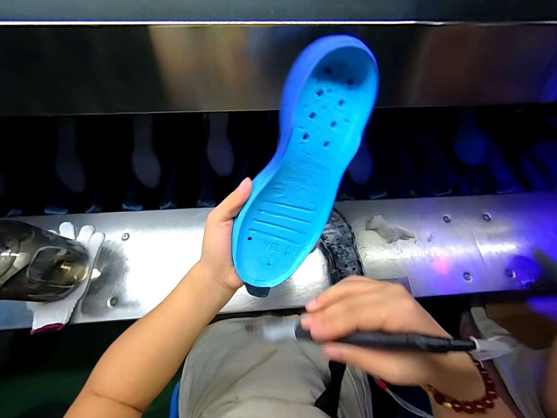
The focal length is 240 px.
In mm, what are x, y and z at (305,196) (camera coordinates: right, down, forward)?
(28, -13, 244)

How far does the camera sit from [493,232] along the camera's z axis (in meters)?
0.60

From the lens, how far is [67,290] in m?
0.46

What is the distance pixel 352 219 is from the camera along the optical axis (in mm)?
602

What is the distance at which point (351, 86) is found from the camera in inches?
8.27

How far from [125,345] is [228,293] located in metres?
0.12

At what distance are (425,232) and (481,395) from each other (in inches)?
17.43

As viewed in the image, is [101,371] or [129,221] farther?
[129,221]

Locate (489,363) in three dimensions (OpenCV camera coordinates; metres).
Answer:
(0.506, 0.372, 0.572)

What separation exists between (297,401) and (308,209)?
0.889ft

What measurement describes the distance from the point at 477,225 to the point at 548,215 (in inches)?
10.82

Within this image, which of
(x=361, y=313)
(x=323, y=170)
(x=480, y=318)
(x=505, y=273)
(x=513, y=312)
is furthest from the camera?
(x=513, y=312)

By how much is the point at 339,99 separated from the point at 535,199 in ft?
2.92

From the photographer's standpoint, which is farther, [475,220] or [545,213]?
[545,213]

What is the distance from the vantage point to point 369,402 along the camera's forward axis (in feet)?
1.42

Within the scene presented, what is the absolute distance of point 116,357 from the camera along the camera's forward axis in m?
0.25

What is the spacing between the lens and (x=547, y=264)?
61.2 cm

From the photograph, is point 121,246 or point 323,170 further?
point 121,246

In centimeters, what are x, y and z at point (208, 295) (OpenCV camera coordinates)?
(-7.1, 8.8, 24.2)

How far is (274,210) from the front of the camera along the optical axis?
242 millimetres

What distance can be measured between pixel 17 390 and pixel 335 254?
1158 millimetres

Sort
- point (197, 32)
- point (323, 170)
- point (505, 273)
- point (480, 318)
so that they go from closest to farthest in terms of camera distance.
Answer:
point (323, 170) < point (197, 32) < point (505, 273) < point (480, 318)

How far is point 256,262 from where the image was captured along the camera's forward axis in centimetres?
24.3
